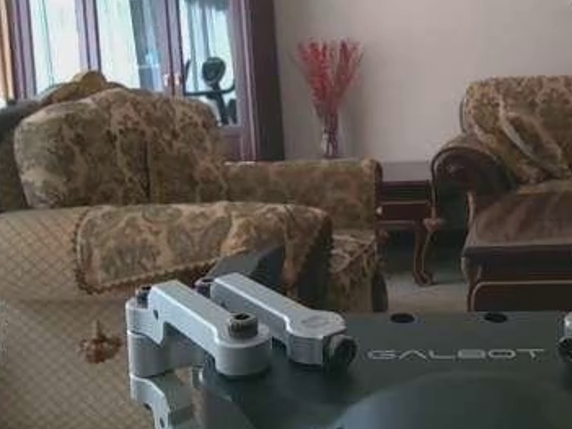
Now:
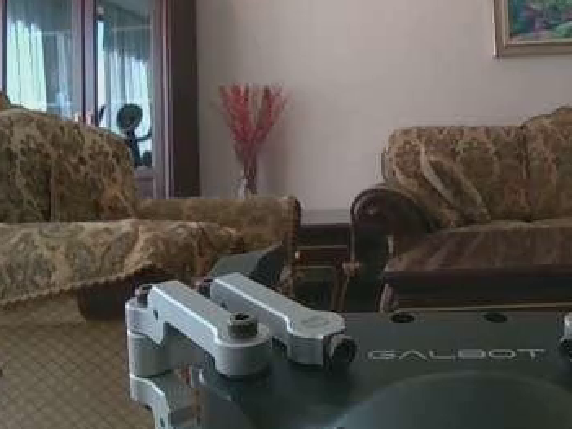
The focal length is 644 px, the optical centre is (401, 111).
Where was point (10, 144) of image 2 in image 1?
[110, 126]
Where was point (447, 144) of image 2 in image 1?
[525, 96]
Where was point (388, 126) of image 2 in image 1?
[466, 77]
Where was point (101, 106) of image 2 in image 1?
[187, 63]
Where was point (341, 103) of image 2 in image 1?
[417, 55]
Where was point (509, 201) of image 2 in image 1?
out of view
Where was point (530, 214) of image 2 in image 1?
out of view
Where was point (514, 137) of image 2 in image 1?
out of view
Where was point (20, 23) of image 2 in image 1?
out of view
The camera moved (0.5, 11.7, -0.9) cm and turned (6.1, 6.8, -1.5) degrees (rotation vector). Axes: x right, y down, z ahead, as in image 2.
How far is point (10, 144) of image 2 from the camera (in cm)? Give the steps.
Match in image 1: (110, 126)
Lens distortion: small
With the camera's turn undone = (110, 126) rotated by (-6.1, -6.8, 1.5) degrees = (8, 189)
Parallax in y = 189 − 144 = 45 px
Pixels from centre = 189 − 111 = 78 px
Depth = (focal length × move down − pixels from centre × move ahead) / parallax = (644 × 11.7 − 78 × (-0.9)) / 45 = (7534.8 − (-70.2)) / 45 = 7605 / 45 = 169.0 cm
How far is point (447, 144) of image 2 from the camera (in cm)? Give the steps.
Match in image 1: (525, 96)
Lens distortion: small
With the camera's turn undone = (525, 96) rotated by (-6.1, -6.8, 1.5) degrees = (447, 167)
Parallax in y = 167 − 144 = 23 px
Pixels from centre = 167 − 111 = 56 px
Depth = (focal length × move down − pixels from centre × move ahead) / parallax = (644 × 11.7 − 56 × (-0.9)) / 23 = (7534.8 − (-50.4)) / 23 = 7585.2 / 23 = 329.8 cm
